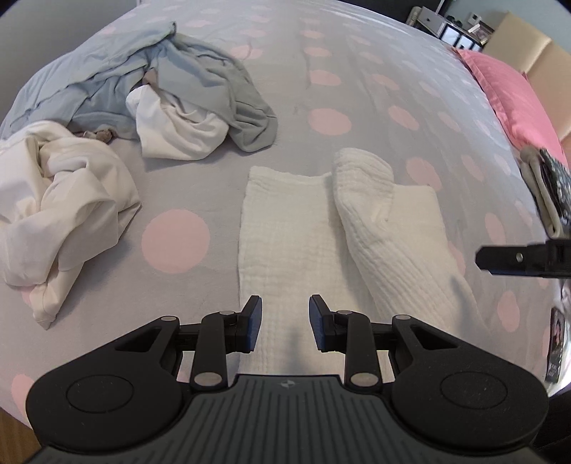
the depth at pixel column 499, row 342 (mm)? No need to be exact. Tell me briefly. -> Around 275 mm.
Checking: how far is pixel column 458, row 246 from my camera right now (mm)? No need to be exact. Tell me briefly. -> Roughly 330 mm from the viewpoint.
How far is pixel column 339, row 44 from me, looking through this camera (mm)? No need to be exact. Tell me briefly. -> Approximately 582 mm.
